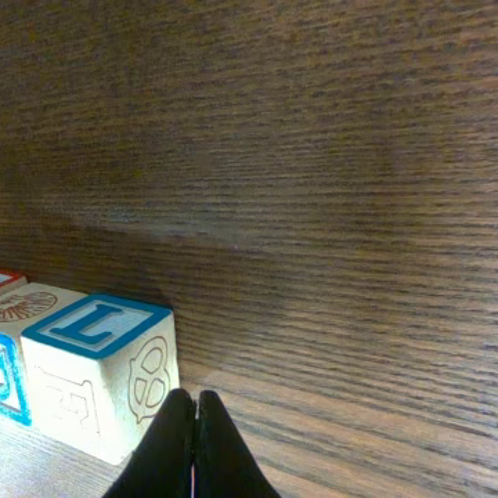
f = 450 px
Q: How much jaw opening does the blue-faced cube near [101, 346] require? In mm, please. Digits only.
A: 39
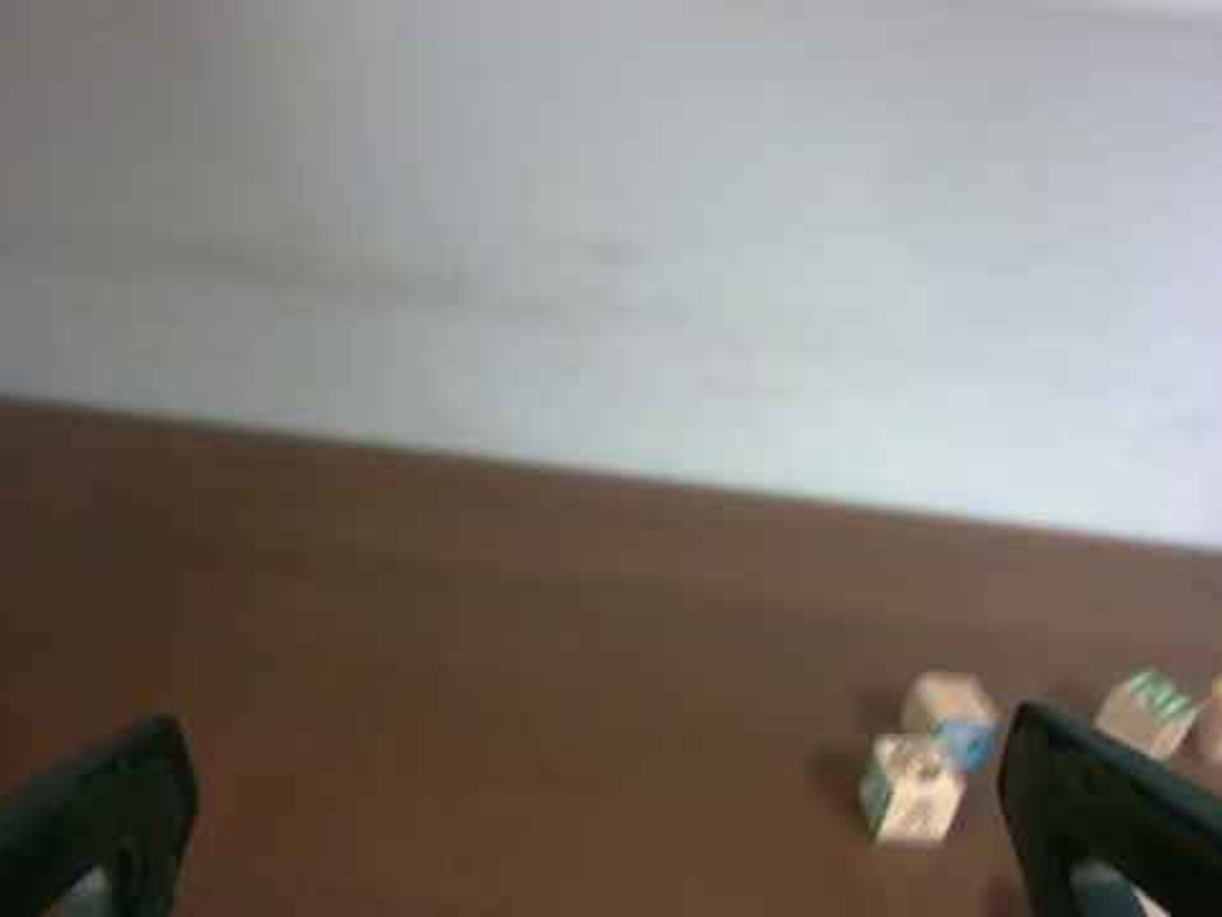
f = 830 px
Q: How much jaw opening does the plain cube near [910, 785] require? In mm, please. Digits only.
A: 42
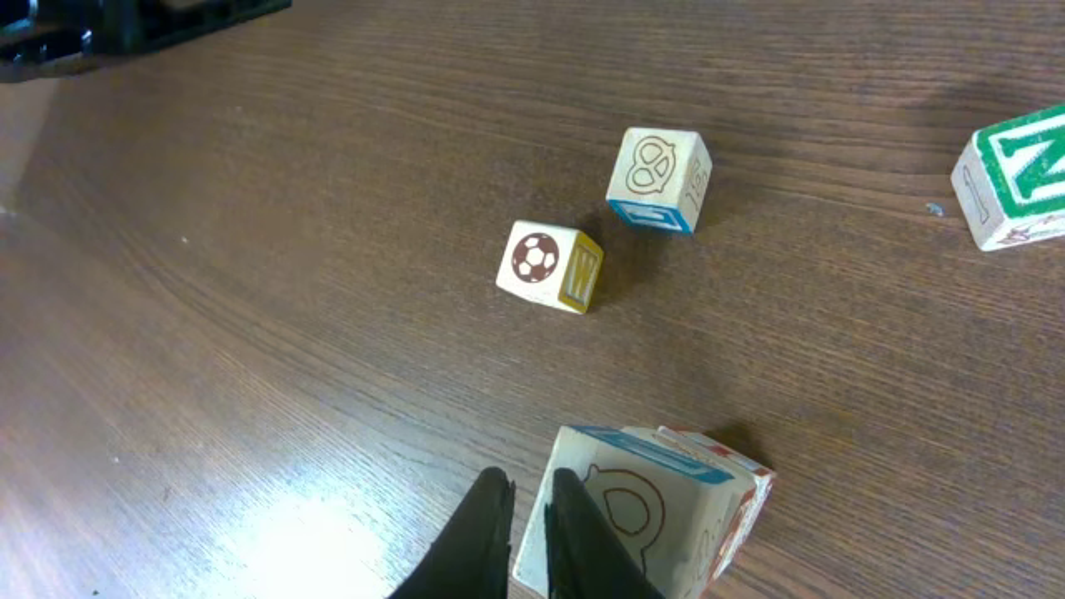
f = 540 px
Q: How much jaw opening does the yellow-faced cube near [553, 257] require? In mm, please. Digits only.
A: 41
